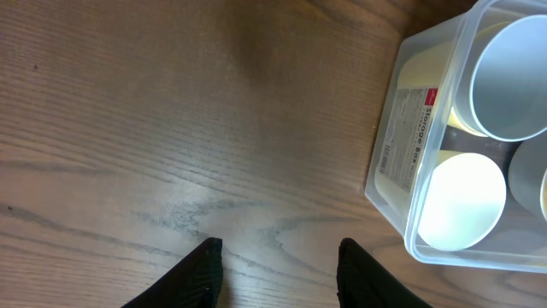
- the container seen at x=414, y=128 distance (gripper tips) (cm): 16
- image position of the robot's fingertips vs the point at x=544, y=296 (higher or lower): higher
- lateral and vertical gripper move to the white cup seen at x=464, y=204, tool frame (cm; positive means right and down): [14, 5]
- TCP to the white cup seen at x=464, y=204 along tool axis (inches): 4
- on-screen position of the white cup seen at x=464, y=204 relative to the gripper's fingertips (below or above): above
